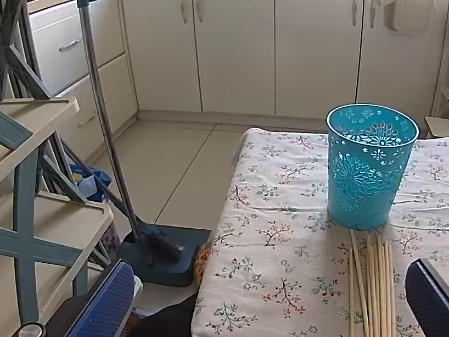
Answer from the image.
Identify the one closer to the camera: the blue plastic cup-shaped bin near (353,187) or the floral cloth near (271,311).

The floral cloth, I think.

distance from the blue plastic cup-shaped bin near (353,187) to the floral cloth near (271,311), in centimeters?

Looks like 20.0 cm.

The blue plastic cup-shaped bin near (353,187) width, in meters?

The blue plastic cup-shaped bin near (353,187): about 0.109 m.

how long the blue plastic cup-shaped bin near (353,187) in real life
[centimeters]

It's about 19.1 cm long.

